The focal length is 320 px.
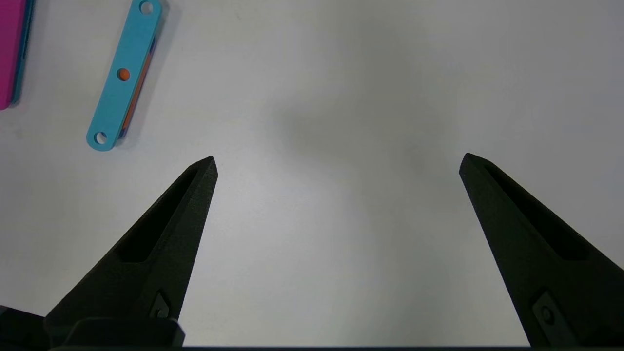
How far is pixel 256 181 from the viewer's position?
0.26 m

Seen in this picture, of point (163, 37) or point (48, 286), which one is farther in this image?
point (48, 286)

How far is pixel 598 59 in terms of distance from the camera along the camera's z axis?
0.27 m

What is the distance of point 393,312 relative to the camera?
0.937ft

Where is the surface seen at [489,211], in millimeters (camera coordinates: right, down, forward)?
(56, 10, 102)

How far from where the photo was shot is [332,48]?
24.9 cm

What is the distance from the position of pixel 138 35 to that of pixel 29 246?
7.53 inches

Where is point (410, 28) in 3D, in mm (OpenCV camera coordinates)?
(77, -121, 252)

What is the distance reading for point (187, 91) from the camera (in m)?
0.25

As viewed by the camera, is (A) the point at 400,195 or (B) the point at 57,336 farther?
(A) the point at 400,195

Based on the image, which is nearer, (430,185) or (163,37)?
(163,37)

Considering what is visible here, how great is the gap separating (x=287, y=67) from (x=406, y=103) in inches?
3.96

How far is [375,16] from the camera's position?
0.816 ft

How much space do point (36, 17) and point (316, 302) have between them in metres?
0.31

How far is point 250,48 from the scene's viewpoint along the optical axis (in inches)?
9.64

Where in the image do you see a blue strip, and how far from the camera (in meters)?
(124, 75), 0.234 meters

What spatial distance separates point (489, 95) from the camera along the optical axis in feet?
0.87
